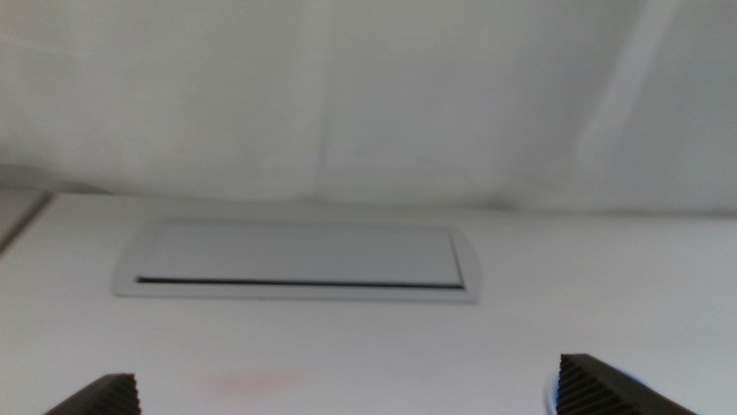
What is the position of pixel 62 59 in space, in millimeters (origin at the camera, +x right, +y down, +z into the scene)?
(-288, -140, 494)

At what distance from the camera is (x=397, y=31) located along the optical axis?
486mm

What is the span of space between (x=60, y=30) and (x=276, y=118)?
0.21 metres

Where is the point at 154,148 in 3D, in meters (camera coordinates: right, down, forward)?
(-0.227, -0.063, 0.557)

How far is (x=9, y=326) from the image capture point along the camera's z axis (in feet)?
1.36

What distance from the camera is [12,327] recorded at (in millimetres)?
415

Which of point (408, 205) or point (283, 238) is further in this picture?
point (408, 205)

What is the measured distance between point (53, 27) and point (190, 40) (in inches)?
4.80

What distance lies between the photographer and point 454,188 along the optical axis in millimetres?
611

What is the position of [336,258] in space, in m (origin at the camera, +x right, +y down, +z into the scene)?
(-0.030, 0.050, 0.507)

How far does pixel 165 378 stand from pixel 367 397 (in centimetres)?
14.8

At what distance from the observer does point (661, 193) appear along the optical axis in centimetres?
63.4

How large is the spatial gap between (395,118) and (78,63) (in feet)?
1.01

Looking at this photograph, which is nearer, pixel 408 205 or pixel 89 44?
pixel 89 44

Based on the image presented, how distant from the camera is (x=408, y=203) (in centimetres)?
61.3

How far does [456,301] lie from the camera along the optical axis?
468 millimetres

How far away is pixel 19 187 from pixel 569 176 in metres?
0.63

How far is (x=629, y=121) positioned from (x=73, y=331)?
579 millimetres

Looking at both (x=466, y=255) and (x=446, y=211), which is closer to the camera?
(x=466, y=255)

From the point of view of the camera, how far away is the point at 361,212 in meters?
0.58

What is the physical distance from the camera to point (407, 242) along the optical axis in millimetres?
537
